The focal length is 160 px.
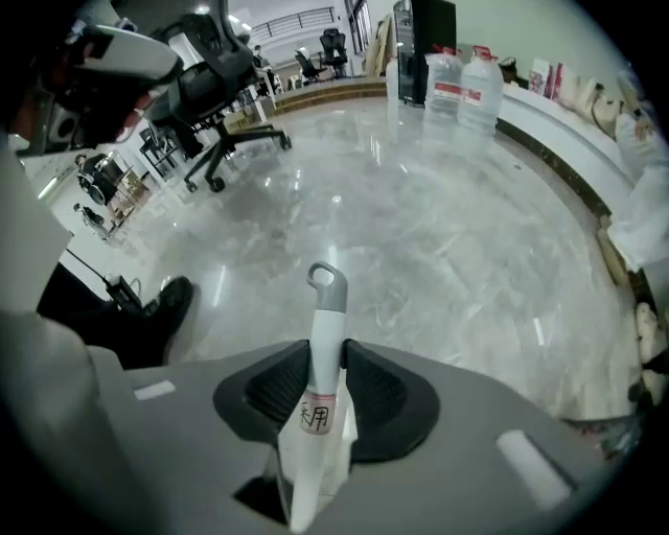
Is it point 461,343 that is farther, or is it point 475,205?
point 475,205

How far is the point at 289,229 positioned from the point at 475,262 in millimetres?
415

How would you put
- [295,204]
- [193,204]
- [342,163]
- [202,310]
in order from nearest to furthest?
[202,310] < [295,204] < [342,163] < [193,204]

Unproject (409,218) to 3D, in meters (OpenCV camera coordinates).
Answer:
(0.173, -0.096, 0.324)

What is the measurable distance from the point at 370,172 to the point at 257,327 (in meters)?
0.506

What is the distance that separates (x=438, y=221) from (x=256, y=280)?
42.1 cm

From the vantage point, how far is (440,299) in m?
0.230

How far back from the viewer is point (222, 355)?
24.5 cm

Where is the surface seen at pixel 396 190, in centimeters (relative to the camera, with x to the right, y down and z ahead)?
(17.1, -18.8, 37.9)

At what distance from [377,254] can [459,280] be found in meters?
0.160

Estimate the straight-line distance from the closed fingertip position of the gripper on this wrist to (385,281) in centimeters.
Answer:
18.9

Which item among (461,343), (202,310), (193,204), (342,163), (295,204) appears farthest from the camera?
(193,204)

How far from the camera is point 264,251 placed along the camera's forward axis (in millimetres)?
355

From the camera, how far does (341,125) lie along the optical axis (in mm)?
807

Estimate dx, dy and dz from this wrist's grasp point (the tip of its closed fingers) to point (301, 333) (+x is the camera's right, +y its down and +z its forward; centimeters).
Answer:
(-4.4, 6.8, 14.1)

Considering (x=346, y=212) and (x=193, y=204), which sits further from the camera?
(x=193, y=204)

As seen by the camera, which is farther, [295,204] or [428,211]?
[295,204]

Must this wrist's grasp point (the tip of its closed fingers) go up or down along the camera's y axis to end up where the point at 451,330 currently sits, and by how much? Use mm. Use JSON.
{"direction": "down", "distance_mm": 56}

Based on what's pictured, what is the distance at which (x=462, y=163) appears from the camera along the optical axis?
0.417 metres

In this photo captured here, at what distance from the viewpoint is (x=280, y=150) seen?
723 millimetres

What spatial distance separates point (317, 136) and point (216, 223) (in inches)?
28.14

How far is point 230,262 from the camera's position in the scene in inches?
14.22

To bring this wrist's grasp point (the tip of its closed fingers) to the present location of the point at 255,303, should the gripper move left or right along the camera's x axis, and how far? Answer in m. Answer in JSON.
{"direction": "left", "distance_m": 0.144}

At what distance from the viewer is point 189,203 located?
673mm

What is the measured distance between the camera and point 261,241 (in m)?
0.374

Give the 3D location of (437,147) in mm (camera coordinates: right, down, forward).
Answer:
(436, -471, 493)

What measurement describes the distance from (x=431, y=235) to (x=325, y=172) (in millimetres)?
384
